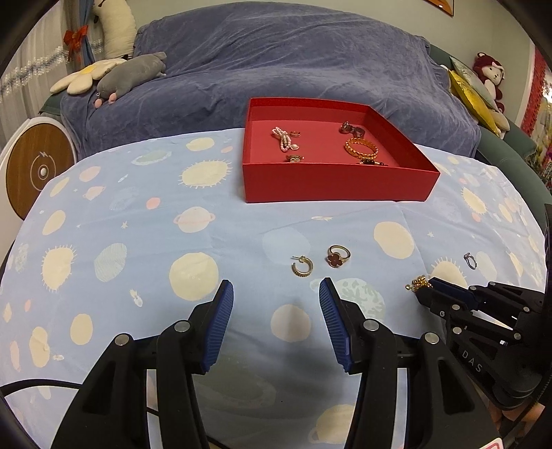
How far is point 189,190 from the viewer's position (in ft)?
0.785

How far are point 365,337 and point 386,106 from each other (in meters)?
0.943

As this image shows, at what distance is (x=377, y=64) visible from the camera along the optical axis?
33.33 inches

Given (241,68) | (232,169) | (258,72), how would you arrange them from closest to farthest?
(232,169)
(258,72)
(241,68)

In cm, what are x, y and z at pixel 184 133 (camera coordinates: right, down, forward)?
(-37.6, -39.9, 73.8)

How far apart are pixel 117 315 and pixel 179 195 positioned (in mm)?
152

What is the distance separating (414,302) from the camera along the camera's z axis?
0.517 feet

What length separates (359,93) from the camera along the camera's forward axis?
0.679 meters

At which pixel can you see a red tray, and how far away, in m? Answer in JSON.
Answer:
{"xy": [338, 184], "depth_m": 0.216}

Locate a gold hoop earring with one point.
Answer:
(303, 267)

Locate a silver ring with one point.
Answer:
[470,260]

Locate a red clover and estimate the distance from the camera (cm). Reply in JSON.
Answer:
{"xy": [338, 257], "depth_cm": 18.5}

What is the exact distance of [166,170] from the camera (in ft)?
0.882

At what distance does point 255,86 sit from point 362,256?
2.475ft

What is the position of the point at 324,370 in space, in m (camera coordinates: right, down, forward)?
(0.033, 0.097, 0.125)

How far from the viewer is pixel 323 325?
148 millimetres

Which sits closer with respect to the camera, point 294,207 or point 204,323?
point 204,323

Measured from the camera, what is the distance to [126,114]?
63.9cm

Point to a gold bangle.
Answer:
(361,147)

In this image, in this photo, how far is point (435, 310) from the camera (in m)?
0.132

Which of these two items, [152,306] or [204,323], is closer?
[204,323]

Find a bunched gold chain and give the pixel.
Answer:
(417,283)

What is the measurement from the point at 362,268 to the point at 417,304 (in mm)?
66
